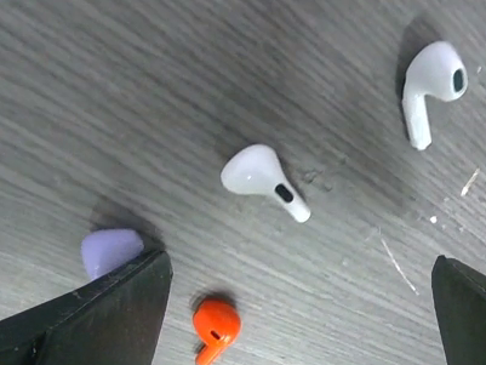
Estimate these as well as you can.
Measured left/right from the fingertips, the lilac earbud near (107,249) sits 53 millimetres to the left.
